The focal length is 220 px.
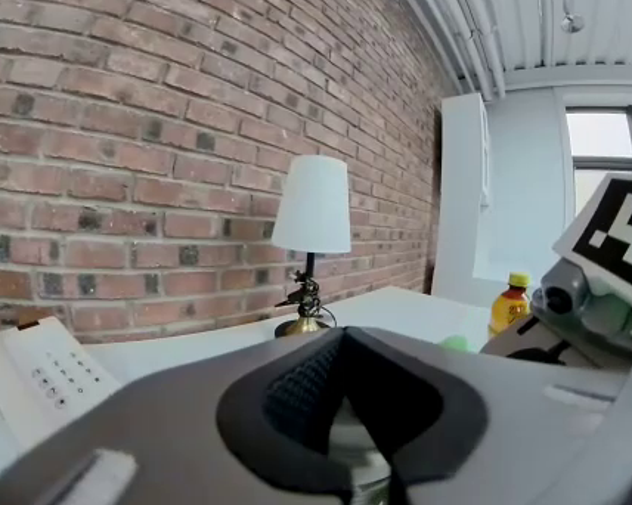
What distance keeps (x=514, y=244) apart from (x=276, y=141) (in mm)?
2570

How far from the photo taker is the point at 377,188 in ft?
2.832

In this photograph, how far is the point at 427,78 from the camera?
44.82 inches

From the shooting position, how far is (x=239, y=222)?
504mm

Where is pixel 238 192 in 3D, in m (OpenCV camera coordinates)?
(-0.179, -0.132, 0.489)

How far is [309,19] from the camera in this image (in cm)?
48.7

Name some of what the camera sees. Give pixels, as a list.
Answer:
- brick wall (99,112)

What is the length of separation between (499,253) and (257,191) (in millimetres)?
2561

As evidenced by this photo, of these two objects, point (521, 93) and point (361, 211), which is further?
point (521, 93)

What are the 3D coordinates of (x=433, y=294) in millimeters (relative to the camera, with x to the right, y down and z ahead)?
(763, 296, 1348)

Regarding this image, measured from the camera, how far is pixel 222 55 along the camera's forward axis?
378 millimetres

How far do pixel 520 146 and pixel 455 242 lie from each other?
5.867 feet

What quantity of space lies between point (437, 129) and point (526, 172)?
1.411m

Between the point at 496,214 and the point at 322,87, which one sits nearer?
the point at 322,87

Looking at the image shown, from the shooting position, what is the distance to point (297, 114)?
21.59 inches

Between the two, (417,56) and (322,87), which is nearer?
(322,87)

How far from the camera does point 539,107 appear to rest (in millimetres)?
1421

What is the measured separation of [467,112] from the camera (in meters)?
1.070
